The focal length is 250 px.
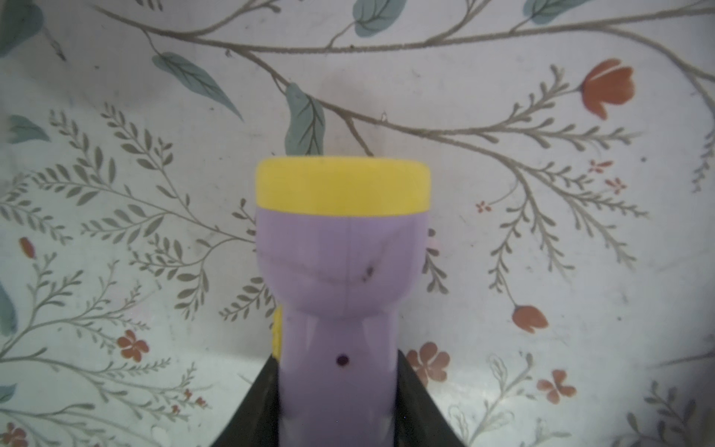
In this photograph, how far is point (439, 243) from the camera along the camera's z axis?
0.091 metres

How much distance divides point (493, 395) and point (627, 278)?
0.059 meters

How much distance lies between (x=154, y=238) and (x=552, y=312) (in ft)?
0.512

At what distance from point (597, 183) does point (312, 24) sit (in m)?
0.109

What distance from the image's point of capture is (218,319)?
0.106 meters

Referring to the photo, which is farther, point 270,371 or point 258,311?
point 258,311

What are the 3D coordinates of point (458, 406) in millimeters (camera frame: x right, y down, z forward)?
(46, 67, 97)

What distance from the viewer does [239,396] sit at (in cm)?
10.9

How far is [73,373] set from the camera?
12.1 cm

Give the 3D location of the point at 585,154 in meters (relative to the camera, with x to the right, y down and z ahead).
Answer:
(0.080, -0.021, 0.082)

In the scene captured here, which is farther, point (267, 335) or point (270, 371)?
point (267, 335)

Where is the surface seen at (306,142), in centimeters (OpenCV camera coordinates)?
(-1.3, -2.7, 9.3)

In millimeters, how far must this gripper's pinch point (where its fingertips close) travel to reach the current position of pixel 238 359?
45

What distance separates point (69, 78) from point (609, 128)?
0.200m

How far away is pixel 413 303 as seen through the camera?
0.311 ft

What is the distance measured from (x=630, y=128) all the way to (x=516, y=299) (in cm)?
6.2

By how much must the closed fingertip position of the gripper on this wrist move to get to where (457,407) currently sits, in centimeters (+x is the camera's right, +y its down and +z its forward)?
(4.5, 1.7, 0.2)

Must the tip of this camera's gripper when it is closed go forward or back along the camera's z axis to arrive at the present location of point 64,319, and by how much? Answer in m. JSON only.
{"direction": "forward", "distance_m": 0.022}

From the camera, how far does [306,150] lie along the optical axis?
3.69 inches

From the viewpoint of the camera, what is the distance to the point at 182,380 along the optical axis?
11.2cm

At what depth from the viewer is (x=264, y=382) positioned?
77mm

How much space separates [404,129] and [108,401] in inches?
6.96

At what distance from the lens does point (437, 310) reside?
0.094 meters

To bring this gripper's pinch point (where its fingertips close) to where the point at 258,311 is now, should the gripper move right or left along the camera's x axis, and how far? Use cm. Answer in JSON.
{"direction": "left", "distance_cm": 3.4}
